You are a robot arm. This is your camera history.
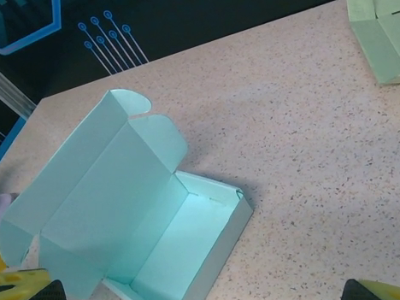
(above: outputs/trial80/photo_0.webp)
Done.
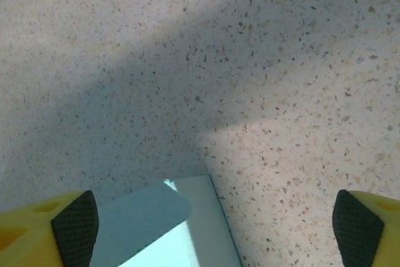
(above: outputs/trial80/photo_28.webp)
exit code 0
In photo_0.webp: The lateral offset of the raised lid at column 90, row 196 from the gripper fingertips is 4.2 in left.
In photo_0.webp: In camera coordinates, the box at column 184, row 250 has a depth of 15.4 in.
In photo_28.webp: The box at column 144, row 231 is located 2.5 in from the end effector's fingertips.
